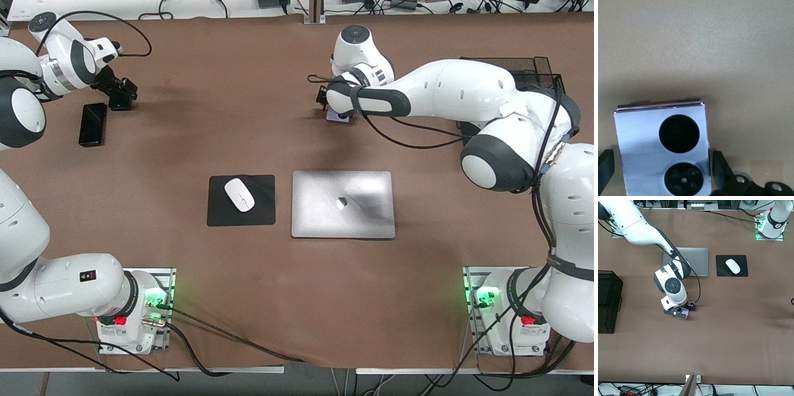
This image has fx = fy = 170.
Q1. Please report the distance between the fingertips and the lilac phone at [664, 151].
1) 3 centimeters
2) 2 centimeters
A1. 1

